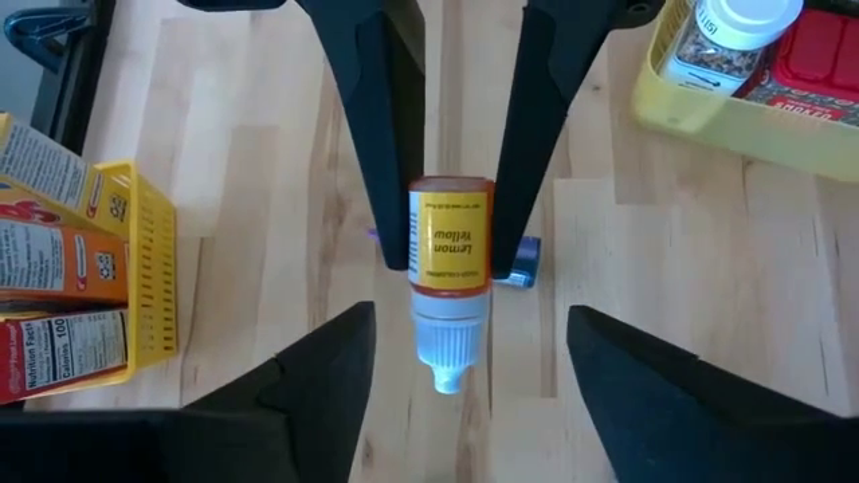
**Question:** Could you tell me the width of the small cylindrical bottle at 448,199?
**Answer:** 1.7 centimeters.

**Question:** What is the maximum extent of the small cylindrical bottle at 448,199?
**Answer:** 4.8 centimeters.

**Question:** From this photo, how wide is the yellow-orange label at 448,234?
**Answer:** 1.6 centimeters.

